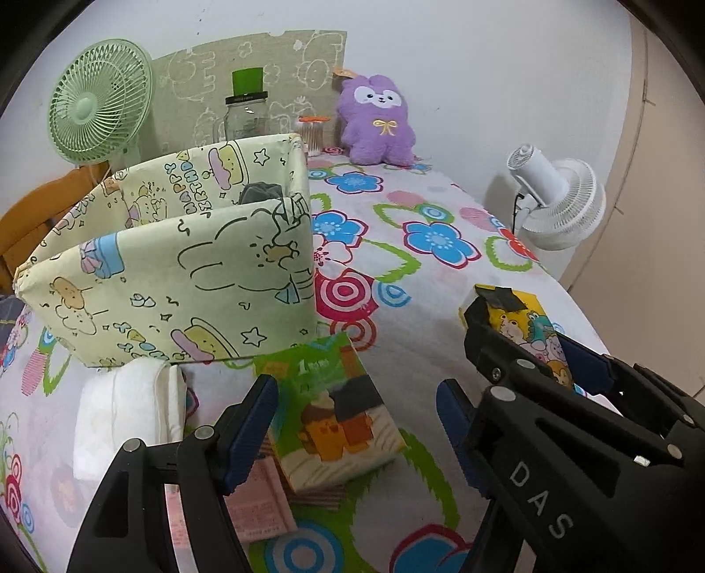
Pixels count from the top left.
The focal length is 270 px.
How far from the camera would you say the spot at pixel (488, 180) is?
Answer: I'd estimate 25.4 in.
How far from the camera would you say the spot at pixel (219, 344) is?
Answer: I'd estimate 5.3 in.
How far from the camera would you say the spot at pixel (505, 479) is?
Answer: I'd estimate 1.7 in.
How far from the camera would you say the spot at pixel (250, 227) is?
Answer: I'd estimate 3.6 in.
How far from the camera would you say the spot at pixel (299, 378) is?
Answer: I'd estimate 4.8 in.
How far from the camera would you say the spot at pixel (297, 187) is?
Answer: I'd estimate 3.9 in.
